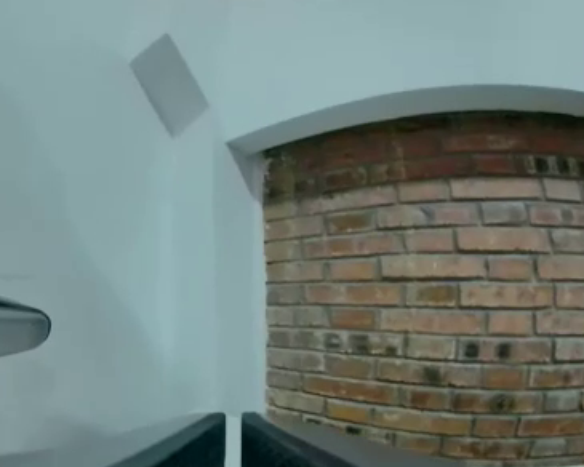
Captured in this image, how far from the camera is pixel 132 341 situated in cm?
41.2

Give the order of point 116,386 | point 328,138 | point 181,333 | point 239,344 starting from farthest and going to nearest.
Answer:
point 328,138, point 239,344, point 181,333, point 116,386

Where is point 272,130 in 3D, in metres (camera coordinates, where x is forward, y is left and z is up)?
(0.608, 0.040, 0.257)

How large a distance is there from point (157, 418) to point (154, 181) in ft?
2.023

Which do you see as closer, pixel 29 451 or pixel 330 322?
pixel 29 451

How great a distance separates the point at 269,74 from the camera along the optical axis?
0.611 m

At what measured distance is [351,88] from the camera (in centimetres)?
52.9

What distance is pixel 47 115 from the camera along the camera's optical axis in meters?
0.320

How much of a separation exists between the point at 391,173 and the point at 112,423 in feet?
2.850

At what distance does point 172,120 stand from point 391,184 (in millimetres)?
596

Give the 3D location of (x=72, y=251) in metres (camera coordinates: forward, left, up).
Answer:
(0.337, 0.402, -0.012)

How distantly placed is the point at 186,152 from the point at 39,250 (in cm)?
42.6

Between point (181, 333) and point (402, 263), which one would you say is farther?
point (402, 263)

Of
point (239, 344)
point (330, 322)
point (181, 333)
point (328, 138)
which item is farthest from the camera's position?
point (328, 138)

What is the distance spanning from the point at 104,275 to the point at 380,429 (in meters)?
0.743

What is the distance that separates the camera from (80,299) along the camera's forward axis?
33.0cm

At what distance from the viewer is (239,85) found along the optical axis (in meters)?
0.638

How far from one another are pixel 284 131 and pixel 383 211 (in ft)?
1.016

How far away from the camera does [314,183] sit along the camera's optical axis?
688mm

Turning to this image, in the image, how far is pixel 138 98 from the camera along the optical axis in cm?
55.1

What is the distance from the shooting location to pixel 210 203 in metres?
0.539

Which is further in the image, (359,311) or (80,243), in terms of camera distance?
(359,311)

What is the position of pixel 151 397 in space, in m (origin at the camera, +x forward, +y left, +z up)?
(0.415, 0.321, -0.381)
